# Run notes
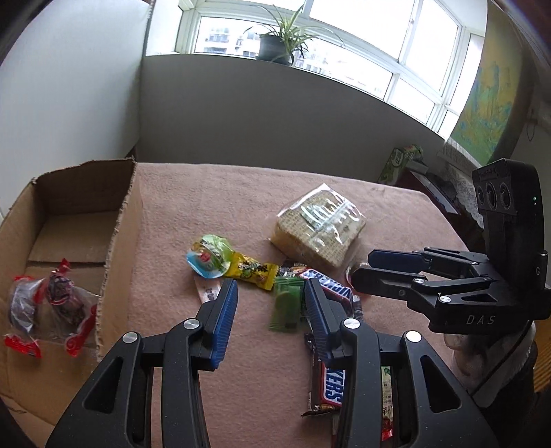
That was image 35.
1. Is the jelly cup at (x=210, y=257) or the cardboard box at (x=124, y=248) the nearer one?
the cardboard box
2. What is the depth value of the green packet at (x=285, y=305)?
around 0.162 m
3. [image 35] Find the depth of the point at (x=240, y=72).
around 0.558 m
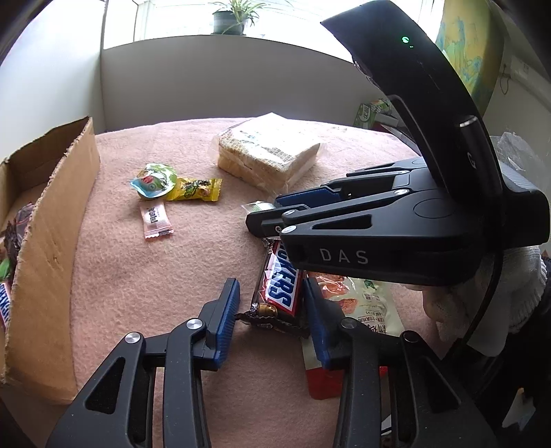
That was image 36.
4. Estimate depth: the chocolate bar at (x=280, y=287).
around 0.108 m
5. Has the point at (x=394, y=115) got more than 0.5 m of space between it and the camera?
yes
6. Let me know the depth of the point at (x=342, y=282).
around 0.135 m
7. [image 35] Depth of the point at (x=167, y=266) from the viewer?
around 0.178 m
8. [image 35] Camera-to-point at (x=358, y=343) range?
around 0.065 m
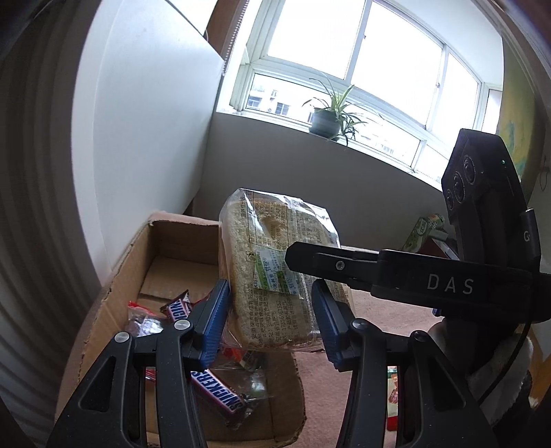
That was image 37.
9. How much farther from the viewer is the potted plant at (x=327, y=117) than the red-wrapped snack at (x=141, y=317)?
around 0.599 m
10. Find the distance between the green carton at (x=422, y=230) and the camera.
around 0.942 m
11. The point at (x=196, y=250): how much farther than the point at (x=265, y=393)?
around 0.135 m
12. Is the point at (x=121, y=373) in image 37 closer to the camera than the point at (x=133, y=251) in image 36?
yes
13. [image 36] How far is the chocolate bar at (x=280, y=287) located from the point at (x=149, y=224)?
around 0.110 m
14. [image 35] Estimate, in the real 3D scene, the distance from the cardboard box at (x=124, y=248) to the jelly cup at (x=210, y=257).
around 0.076 m
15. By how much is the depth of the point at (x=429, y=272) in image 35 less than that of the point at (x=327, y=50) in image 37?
0.960 m
